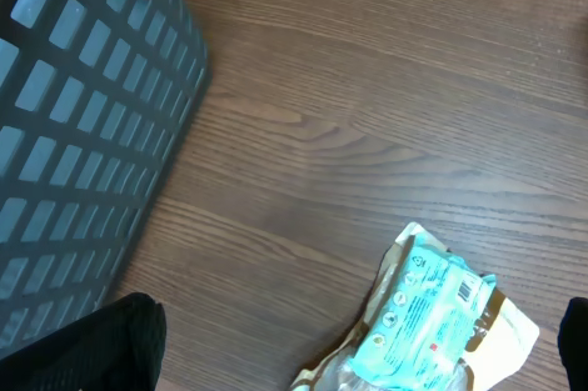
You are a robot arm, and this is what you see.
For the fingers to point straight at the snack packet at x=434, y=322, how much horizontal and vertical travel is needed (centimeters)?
The horizontal and vertical correction to target the snack packet at x=434, y=322 is 6.7cm to the right and 18.5cm down.
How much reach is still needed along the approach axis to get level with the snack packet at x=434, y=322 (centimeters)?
Depth-wise, along the approach, the snack packet at x=434, y=322 lies in front of the fingers by 17.6cm.
